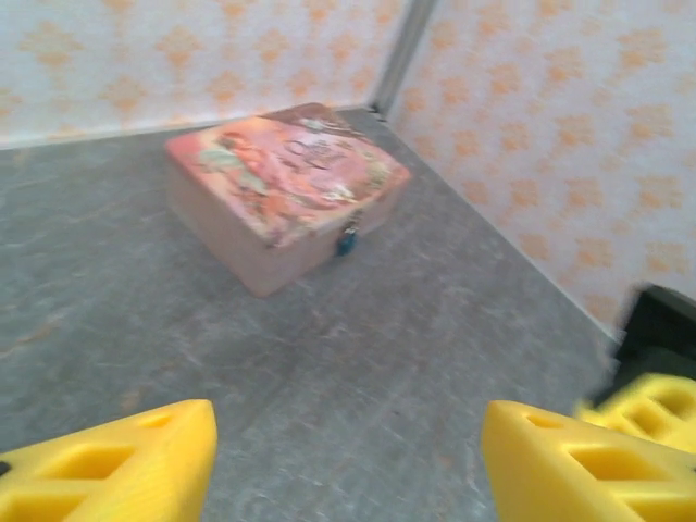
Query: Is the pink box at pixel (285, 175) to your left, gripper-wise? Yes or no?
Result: Yes.
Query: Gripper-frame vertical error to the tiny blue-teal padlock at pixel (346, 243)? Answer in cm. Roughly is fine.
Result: It's 13 centimetres down in the gripper's frame.
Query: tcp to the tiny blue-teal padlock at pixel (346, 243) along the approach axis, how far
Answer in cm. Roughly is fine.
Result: 39 centimetres forward.
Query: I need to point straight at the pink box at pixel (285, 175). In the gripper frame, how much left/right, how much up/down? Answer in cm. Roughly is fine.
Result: Move the gripper 7 centimetres left and 5 centimetres down.
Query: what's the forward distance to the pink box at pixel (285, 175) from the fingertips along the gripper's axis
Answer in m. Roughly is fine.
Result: It's 0.39 metres.
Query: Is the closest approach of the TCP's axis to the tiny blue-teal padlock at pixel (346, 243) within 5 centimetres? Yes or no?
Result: No.
